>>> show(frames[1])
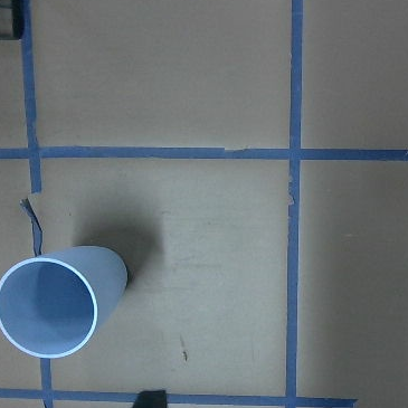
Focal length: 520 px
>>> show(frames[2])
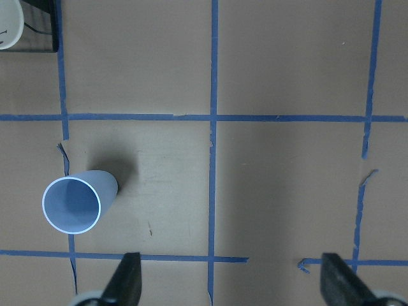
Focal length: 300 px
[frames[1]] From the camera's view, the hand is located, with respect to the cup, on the right.
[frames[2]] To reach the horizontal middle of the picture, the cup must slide right.
